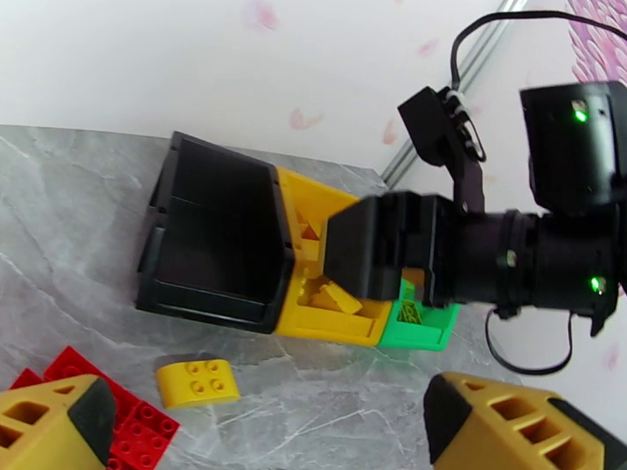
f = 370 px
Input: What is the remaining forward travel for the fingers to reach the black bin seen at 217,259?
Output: 10.1in.
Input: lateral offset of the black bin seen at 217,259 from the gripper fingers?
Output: Left by 2.2in.
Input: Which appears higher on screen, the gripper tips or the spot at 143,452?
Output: The gripper tips.
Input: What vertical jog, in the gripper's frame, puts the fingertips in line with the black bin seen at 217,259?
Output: Down by 4.9in.
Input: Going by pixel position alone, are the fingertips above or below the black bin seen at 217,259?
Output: Below.
